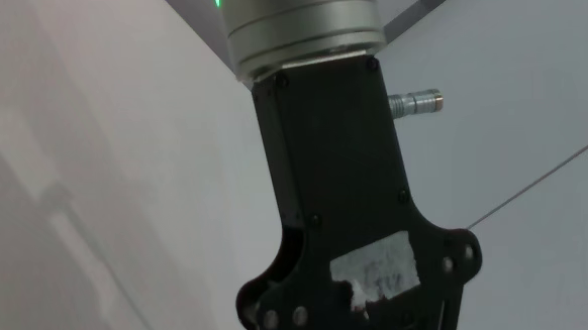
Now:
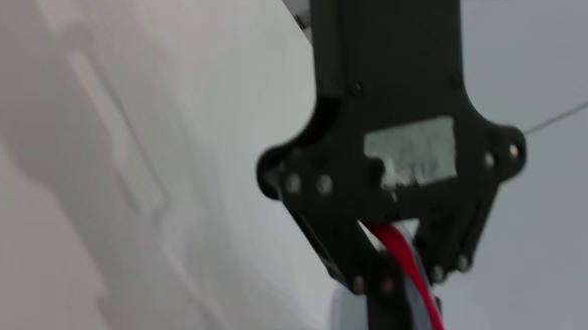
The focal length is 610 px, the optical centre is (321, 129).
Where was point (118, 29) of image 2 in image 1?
[95, 180]
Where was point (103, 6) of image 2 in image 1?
[79, 161]
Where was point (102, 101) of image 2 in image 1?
[84, 255]
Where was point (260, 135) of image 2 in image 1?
[246, 250]
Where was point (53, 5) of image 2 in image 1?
[31, 173]
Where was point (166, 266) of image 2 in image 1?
out of view
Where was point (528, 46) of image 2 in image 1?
[498, 115]
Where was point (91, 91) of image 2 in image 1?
[73, 248]
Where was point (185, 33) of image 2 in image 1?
[162, 166]
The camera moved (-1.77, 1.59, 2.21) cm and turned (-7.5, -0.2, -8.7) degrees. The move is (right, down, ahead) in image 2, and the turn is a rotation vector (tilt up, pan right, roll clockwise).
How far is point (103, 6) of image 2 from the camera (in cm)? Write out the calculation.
Same point in image 1: (79, 161)
Lens distortion: small
Without the rotation = (79, 161) rotated by (7.5, 0.2, 8.7) degrees = (84, 44)
Shift in y = 44 - 6 = 38 px
Pixels from centre = 44 - 129 = -85 px
Depth = (focal length * move down - pixels from centre * move ahead) / shift = (610 * 1.59 - (-85) * 2.21) / 38 = (969.9 - (-187.85)) / 38 = 1157.75 / 38 = 30.5 cm
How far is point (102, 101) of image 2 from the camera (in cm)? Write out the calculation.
Same point in image 1: (84, 255)
Lens distortion: small
Without the rotation = (84, 255) rotated by (7.5, 0.2, 8.7) degrees = (80, 137)
Shift in y = 137 - 101 = 36 px
Pixels from centre = 137 - 129 = 8 px
Depth = (focal length * move down - pixels from centre * move ahead) / shift = (610 * 1.59 - 8 * 2.21) / 36 = (969.9 - 17.68) / 36 = 952.22 / 36 = 26.5 cm
